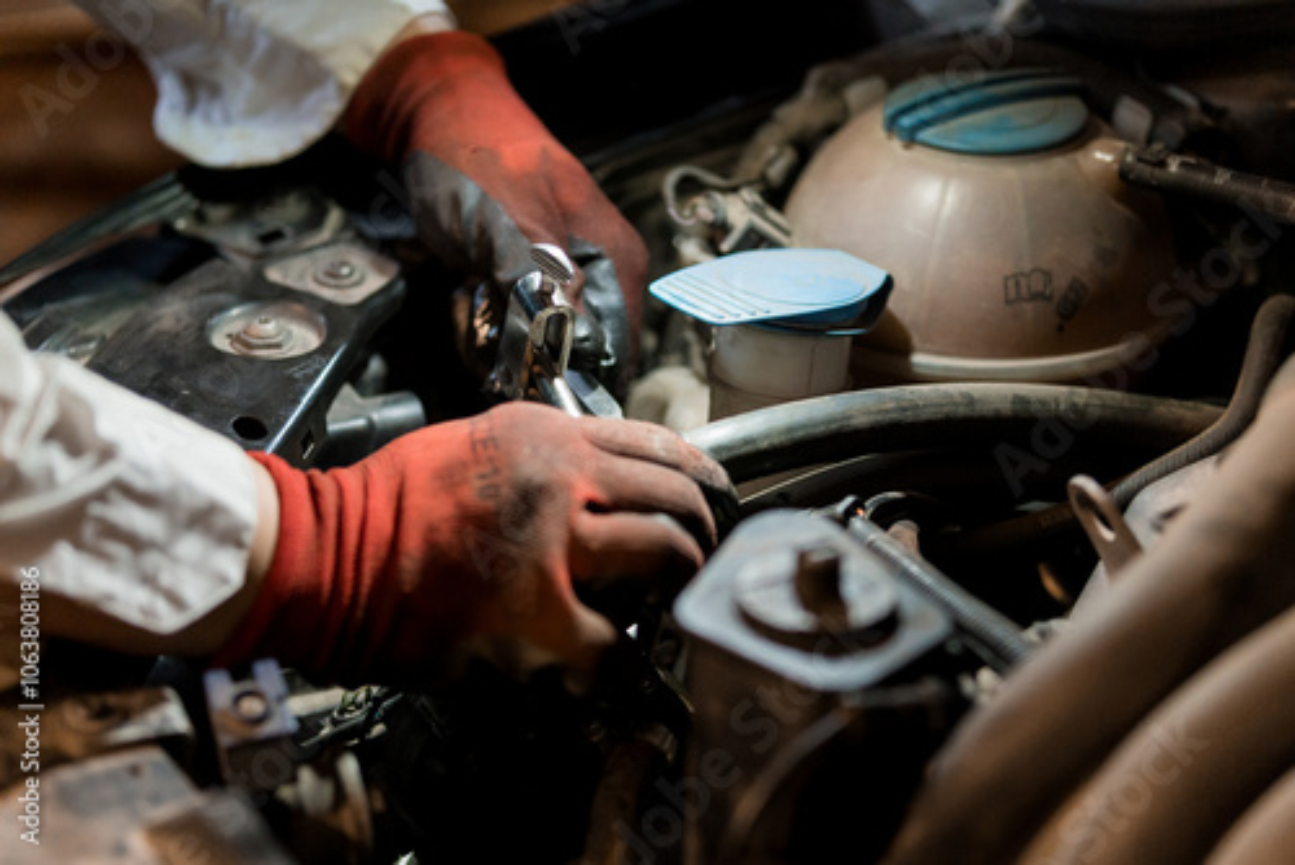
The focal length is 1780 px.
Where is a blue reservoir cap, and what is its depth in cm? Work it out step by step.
Position in the image: (780, 288)
Edges: (648, 288), (889, 291)
Size in the image = √((889 - 648)² + (291 - 288)²) = 241 px
Actual size ≈ 10.1 cm
Depth = focal length · actual size / size in the image = 1780 · 10.1 / 241 = 74.6 cm
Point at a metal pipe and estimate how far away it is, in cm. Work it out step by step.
Position in the image: (949, 599)
Edges: (853, 519), (1024, 659)
Size in the image = √((1024 - 853)² + (659 - 519)²) = 221 px
Actual size ≈ 7.0 cm
Depth = focal length · actual size / size in the image = 1780 · 7.0 / 221 = 56.4 cm
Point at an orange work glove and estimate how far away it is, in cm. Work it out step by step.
Position in the image: (475, 545)
Edges: (216, 659), (723, 477)
Size in the image = √((723 - 216)² + (659 - 477)²) = 539 px
Actual size ≈ 18.3 cm
Depth = focal length · actual size / size in the image = 1780 · 18.3 / 539 = 60.4 cm
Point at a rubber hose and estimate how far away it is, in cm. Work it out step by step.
Position in the image: (944, 426)
Edges: (685, 436), (1218, 410)
Size in the image = √((1218 - 685)² + (436 - 410)²) = 534 px
Actual size ≈ 21.4 cm
Depth = focal length · actual size / size in the image = 1780 · 21.4 / 534 = 71.3 cm
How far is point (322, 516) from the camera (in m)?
0.610
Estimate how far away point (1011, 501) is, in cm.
76.6
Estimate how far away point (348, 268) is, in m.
0.837
